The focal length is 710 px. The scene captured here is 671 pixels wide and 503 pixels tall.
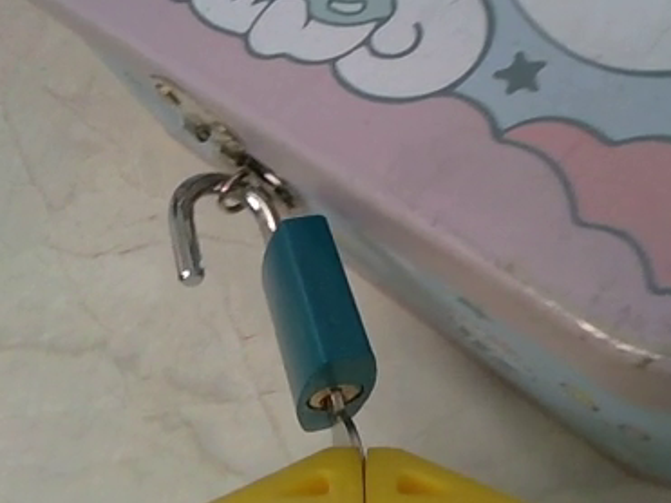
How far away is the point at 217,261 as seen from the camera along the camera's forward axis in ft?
0.591

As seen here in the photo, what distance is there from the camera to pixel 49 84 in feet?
0.792

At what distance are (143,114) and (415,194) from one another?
6.18 inches

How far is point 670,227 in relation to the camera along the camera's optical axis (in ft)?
0.220

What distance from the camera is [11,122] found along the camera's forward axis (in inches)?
9.40

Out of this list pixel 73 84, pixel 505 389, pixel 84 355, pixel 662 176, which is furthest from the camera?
pixel 73 84

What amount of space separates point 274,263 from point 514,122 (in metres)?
0.042

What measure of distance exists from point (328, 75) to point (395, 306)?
2.96 inches

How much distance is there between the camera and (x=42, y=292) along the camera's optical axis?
197 mm

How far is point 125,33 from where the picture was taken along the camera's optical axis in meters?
0.111

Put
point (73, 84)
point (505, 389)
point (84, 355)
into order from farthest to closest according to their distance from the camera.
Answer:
point (73, 84)
point (84, 355)
point (505, 389)

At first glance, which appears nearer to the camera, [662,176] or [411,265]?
[662,176]

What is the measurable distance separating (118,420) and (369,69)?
0.115 metres

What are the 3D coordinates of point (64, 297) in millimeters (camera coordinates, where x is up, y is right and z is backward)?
(-12, -73, -194)

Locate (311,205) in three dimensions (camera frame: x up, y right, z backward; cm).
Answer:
(0.7, -0.4, -11.4)

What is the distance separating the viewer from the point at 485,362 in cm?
13.9

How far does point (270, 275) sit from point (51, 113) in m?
0.160

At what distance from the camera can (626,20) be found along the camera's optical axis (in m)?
0.078

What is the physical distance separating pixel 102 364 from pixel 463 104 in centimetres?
12.9

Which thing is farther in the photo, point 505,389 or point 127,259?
point 127,259

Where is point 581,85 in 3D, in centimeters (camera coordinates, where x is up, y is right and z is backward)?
(1.8, 2.7, -7.7)

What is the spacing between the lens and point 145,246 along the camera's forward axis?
0.628 ft

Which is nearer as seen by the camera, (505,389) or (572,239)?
(572,239)
